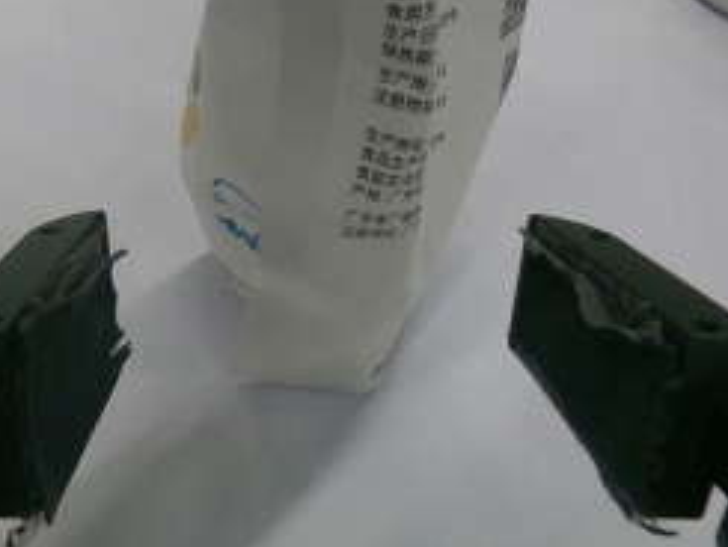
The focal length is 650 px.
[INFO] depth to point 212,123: 9.8 centimetres.
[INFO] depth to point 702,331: 8.0 centimetres.
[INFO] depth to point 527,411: 15.2 centimetres.
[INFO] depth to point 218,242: 12.3 centimetres.
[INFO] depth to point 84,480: 11.7 centimetres.
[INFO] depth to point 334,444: 13.5 centimetres.
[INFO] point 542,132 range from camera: 21.5 centimetres.
